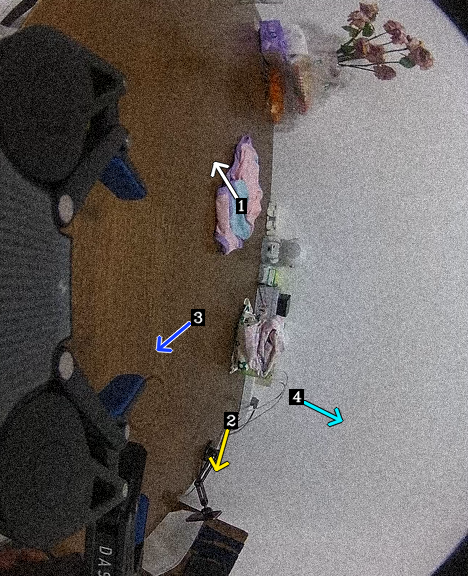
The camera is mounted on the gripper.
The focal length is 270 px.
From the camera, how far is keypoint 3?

around 35.7 cm

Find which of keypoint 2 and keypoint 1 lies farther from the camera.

keypoint 2

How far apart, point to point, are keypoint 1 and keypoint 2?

around 110.4 cm

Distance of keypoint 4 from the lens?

around 75.3 cm

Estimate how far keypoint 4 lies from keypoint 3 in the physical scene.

around 74.3 cm

